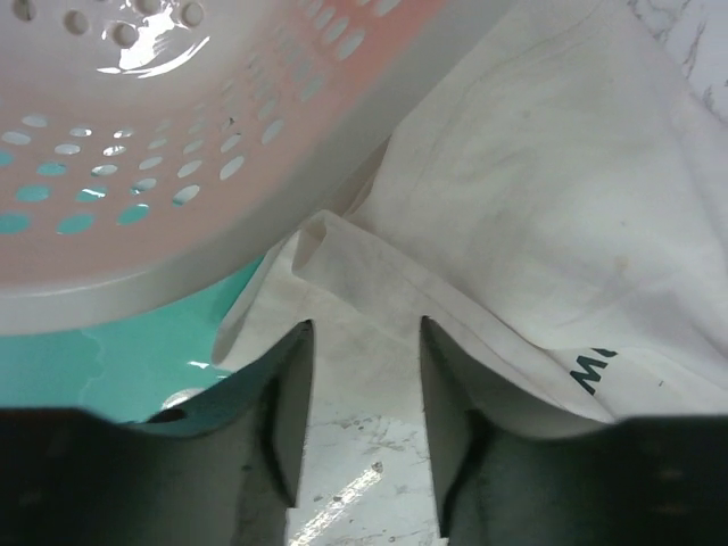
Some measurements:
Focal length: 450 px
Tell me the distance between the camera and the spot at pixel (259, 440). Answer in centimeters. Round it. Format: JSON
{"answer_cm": 7}
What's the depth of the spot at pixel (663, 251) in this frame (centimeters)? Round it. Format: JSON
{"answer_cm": 23}
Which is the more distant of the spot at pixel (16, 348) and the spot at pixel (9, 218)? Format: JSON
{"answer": "spot at pixel (16, 348)"}
